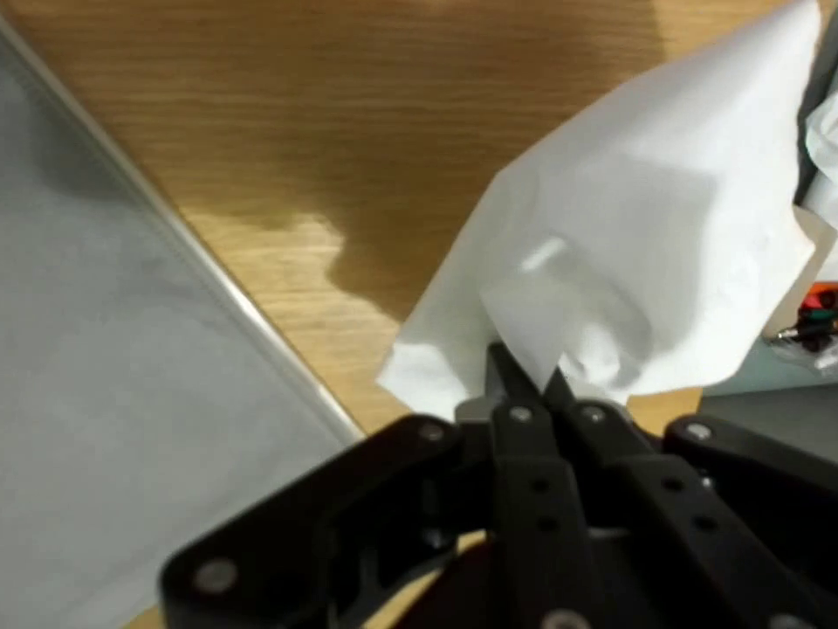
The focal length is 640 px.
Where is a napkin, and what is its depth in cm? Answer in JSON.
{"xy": [622, 265], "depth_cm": 13.5}
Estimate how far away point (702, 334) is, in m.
0.14
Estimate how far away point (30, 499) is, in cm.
19.9
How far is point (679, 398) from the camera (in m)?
0.25
